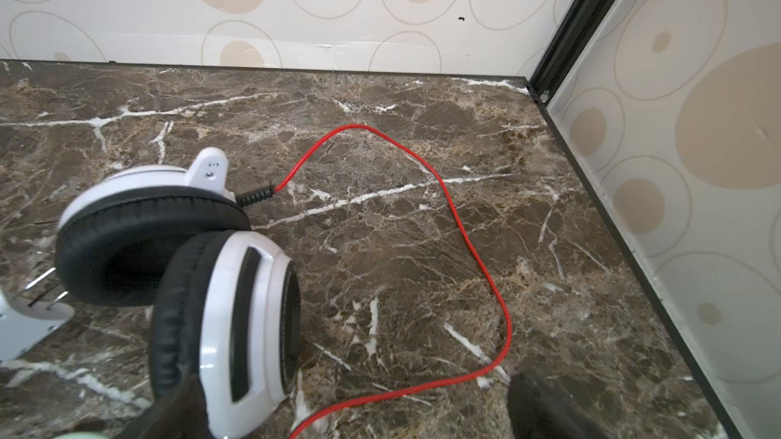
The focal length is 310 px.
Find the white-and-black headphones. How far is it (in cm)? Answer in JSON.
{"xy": [159, 242], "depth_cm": 17.5}
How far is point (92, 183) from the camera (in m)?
0.279
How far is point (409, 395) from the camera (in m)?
0.206
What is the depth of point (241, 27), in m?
0.392
